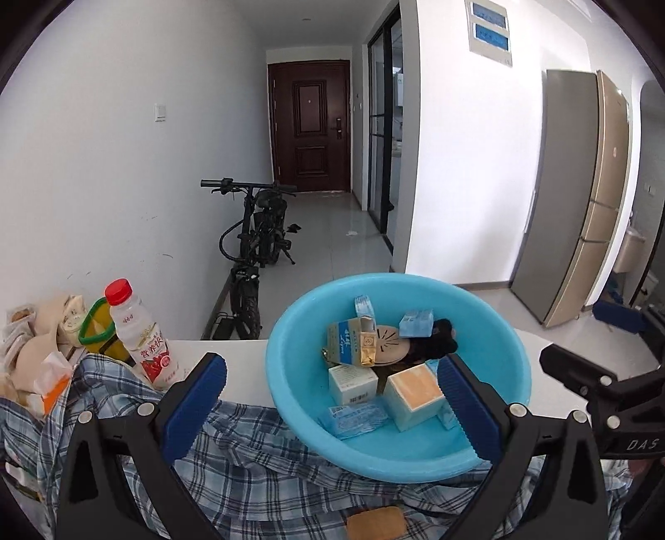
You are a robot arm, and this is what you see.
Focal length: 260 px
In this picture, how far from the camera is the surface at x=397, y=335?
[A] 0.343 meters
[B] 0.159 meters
A
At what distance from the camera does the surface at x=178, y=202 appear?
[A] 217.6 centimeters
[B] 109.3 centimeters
B
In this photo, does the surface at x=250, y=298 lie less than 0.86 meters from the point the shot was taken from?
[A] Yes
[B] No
B
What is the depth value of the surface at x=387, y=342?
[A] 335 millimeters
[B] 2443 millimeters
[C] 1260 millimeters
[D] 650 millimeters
A
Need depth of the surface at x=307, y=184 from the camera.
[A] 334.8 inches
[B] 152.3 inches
B
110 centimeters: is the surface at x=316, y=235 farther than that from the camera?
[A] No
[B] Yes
B
